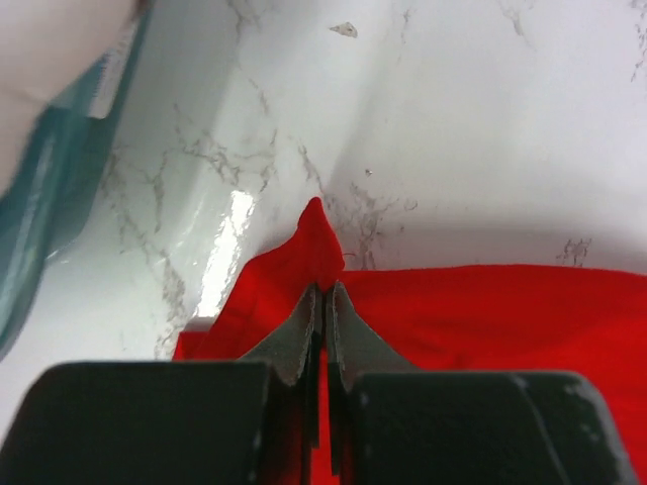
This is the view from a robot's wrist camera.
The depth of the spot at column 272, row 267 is 7.3 inches.
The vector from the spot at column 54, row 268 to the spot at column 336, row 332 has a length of 6.5 inches.
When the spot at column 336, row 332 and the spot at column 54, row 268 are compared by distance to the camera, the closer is the spot at column 336, row 332.
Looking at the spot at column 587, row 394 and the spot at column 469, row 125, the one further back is the spot at column 469, row 125.
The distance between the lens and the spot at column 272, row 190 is 7.3 inches.
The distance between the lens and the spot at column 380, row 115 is 7.1 inches.
